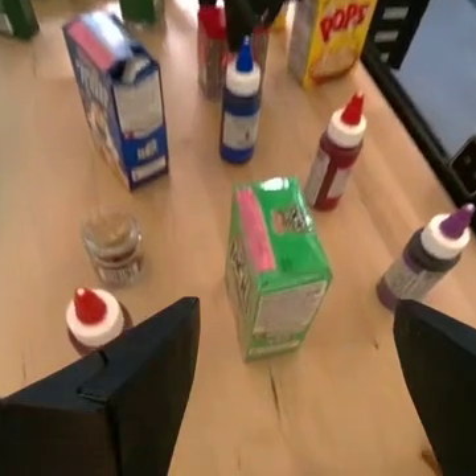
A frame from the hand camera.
Input: If the red colour bottle at (337, 152) and the violet bottle at (425, 258) got mixed up and traded places, where would the violet bottle at (425, 258) sit relative to the red colour bottle at (337, 152) afterward, left or right?
Options: right | left
Output: left
Input: If I push the blue-and-white box at (120, 99) from its right side, will it move away from the centre or toward the centre of the photo?
Options: toward the centre | away from the centre
Output: away from the centre
Input: Suppose a light puff of air blows the violet bottle at (425, 258) slightly toward the camera's left. Do the violet bottle at (425, 258) and the small spice jar at (113, 246) end up closer together or further apart?
Options: further apart | closer together
Output: closer together
Input: If you push the small spice jar at (113, 246) toward the centre of the photo, on which side of it are you, right or left?
Options: left | right
Output: left
Input: Which side of the frame, left or right, holds the blue-and-white box at (120, 99)?
Options: right | left
Output: left
Input: Should the camera swing right or left to bring the red colour bottle at (337, 152) toward the centre of the view?
Options: right | left
Output: right
